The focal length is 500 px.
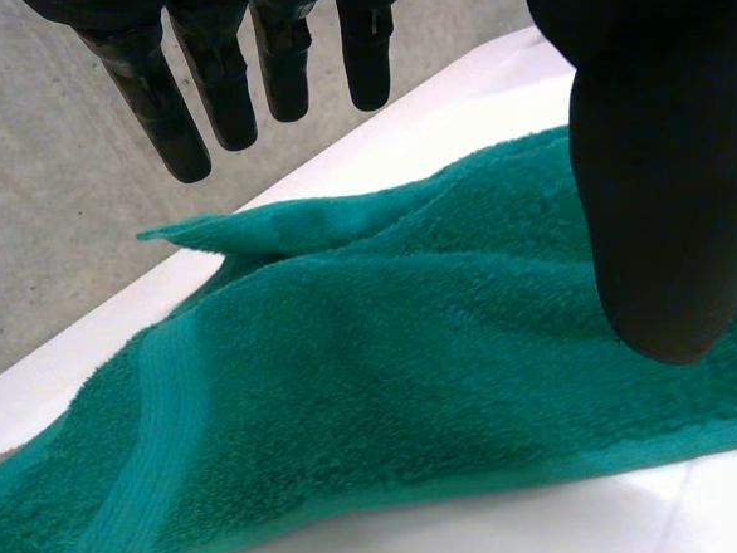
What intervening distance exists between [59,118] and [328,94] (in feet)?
1.10

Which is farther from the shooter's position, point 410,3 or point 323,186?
point 410,3

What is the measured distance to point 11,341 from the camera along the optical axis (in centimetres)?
48.0

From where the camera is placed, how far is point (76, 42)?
0.50 m

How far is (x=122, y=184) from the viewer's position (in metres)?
0.53

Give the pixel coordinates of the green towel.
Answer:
[391, 394]

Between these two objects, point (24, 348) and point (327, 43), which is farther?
point (327, 43)

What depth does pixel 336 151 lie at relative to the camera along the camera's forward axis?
0.64 m

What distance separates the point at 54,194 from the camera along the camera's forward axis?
1.621ft

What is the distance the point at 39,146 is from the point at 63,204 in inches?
2.26

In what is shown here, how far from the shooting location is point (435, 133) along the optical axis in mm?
495

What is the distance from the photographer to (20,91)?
1.544 ft

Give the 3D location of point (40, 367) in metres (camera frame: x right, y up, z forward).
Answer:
(-0.287, -0.080, 0.434)

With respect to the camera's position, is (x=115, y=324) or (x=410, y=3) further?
(x=410, y=3)

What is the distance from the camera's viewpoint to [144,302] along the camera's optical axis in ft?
1.50

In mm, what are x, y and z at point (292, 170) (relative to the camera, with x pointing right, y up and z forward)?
(-102, 143, 667)

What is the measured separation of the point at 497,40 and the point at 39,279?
770mm

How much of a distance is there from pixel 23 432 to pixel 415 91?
66.7cm
